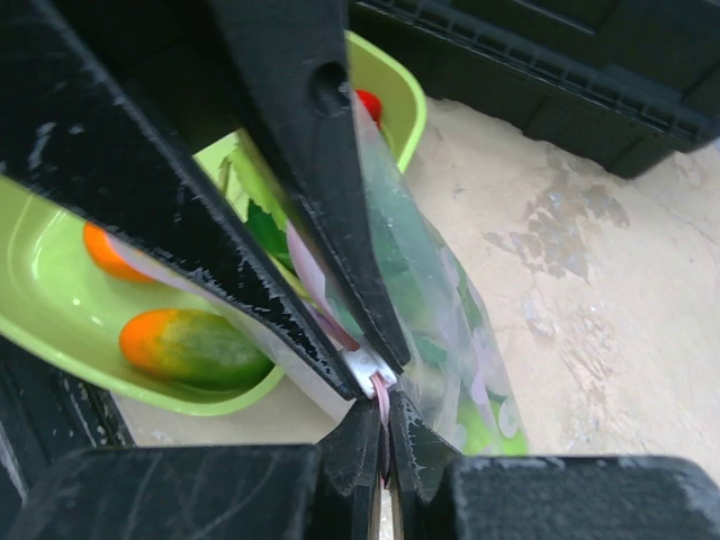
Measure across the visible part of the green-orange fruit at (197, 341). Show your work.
Actual size ~ 5.4 cm
Edges: (188, 383), (205, 312)
Size in pixels = sqrt((205 - 188)**2 + (383 - 312)**2) = 73 px
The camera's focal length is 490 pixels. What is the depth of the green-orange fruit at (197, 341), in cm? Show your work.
Distance from the camera = focal length * actual size / size in pixels = 490 * 5.4 / 73 = 36.2 cm
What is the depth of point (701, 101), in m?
0.42
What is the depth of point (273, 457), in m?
0.03
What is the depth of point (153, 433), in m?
0.39
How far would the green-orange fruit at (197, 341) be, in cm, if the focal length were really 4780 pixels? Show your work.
Distance from the camera = focal length * actual size / size in pixels = 4780 * 5.4 / 73 = 353.6 cm
